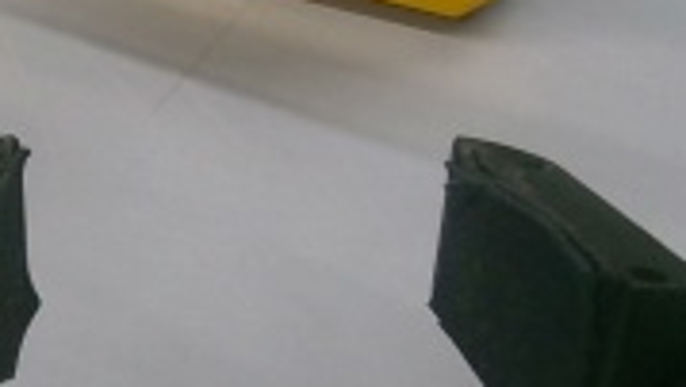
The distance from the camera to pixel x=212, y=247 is 20.0 cm.
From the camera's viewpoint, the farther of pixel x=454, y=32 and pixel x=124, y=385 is pixel x=454, y=32.
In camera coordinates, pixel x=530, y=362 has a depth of 9.3 cm.
